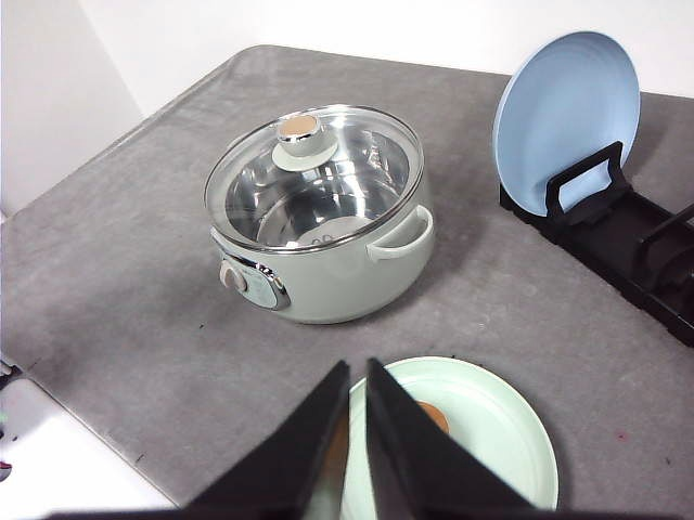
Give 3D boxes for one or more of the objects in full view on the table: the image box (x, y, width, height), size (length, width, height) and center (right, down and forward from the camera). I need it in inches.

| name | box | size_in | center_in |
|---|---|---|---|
| white electric pot | [205, 105, 229, 218] | [9.1, 8.7, 7.4] | [-1.1, -2.2, 21.5] |

